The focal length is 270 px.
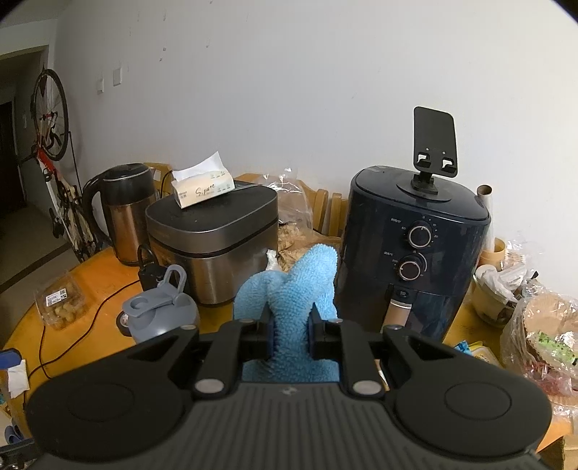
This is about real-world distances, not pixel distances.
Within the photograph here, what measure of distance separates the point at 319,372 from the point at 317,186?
80.0 centimetres

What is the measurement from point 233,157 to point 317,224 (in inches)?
16.24

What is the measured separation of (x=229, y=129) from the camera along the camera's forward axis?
911 millimetres

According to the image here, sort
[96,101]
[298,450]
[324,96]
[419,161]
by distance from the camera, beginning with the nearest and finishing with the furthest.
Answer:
[298,450] < [419,161] < [324,96] < [96,101]

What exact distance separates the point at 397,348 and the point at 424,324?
1.395 feet

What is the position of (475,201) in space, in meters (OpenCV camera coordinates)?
(0.338, -0.076, 0.388)

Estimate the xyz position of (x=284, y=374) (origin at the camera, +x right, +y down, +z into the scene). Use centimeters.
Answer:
(-0.1, 5.4, 10.3)

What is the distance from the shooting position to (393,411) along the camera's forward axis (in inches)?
1.84

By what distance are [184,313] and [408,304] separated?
0.31 meters

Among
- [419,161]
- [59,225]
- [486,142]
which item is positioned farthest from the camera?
[59,225]

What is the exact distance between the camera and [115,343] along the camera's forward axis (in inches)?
17.45

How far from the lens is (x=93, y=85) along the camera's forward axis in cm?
113.3

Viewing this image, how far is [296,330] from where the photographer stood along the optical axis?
0.365 feet

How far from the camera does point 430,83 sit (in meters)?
0.57

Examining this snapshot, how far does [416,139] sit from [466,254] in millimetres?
189

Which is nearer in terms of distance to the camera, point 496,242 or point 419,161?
point 419,161

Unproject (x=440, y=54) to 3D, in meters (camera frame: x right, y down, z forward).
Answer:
(0.426, -0.523, 0.508)

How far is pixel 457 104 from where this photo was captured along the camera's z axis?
1.826ft

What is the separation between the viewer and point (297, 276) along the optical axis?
0.14 meters

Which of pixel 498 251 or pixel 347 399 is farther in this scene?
pixel 498 251

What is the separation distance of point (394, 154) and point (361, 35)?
1.234 feet

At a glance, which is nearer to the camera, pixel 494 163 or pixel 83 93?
pixel 494 163

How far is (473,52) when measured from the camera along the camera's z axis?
1.501ft
